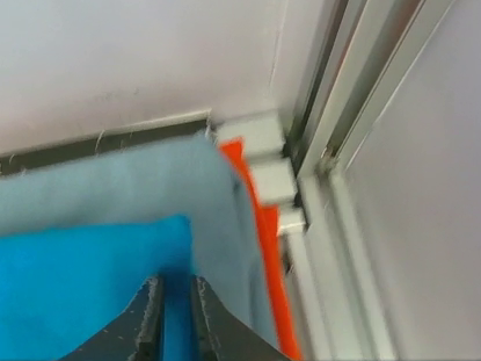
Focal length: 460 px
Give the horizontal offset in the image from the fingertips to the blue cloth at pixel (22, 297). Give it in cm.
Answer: Around 5.5 cm left.
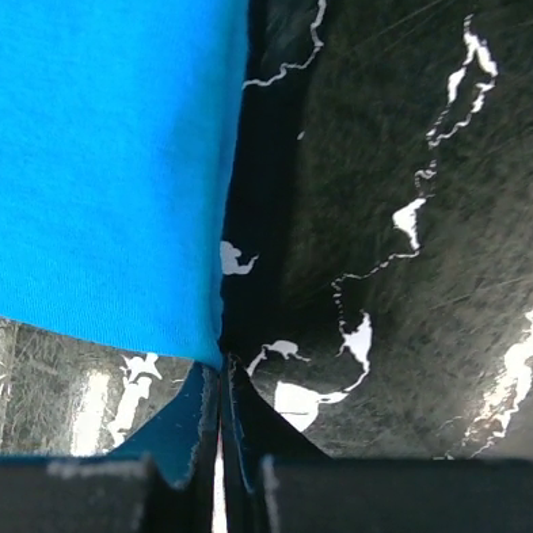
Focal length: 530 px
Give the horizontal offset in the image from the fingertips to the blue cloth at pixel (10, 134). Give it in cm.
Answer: Around 5.2 cm left.
